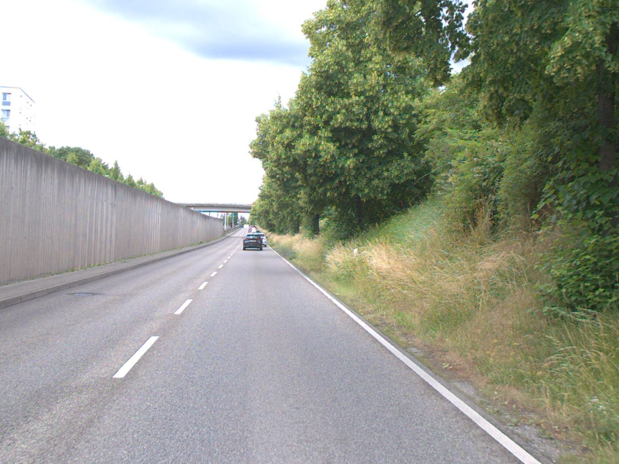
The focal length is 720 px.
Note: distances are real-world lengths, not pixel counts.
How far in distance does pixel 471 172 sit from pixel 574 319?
29.8 feet

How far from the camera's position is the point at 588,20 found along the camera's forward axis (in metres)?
6.68

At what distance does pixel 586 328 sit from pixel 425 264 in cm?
795

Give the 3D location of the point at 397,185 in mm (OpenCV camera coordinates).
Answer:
(3296, -1662, 27028)

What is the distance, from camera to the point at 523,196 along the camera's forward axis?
13171 mm

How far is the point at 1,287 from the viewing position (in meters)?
16.2

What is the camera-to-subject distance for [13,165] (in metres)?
16.9

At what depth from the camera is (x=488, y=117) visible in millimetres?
11210

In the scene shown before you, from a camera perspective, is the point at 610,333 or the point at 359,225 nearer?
the point at 610,333

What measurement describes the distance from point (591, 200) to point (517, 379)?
105 inches

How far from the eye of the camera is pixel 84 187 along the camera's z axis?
79.6 feet

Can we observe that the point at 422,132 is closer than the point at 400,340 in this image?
No

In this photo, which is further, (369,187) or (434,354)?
(369,187)

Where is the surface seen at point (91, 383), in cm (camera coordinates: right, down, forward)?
(-220, 146, 714)

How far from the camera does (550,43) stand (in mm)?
7665

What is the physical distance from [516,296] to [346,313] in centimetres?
470

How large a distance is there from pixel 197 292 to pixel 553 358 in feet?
39.0

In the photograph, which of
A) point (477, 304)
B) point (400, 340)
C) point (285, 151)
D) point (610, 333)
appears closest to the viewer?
point (610, 333)

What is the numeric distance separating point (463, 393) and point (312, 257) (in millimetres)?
27558

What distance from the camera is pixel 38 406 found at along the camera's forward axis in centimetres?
627

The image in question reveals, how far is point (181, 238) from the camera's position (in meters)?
58.8

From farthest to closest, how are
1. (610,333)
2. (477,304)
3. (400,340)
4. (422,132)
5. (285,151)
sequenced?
(285,151) → (422,132) → (477,304) → (400,340) → (610,333)

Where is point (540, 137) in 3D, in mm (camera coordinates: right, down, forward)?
(4067, -1594, 12849)
